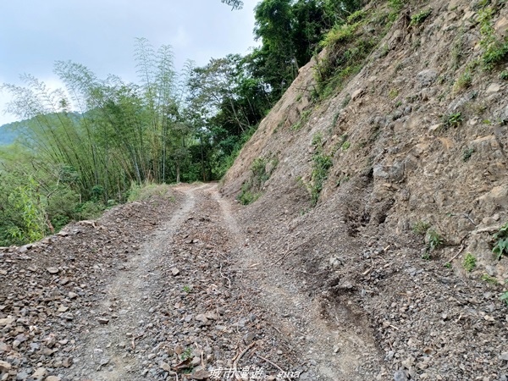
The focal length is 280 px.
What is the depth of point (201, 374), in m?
2.023
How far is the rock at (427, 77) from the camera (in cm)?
409.0
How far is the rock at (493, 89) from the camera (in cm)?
287.1
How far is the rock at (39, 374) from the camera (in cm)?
202.0
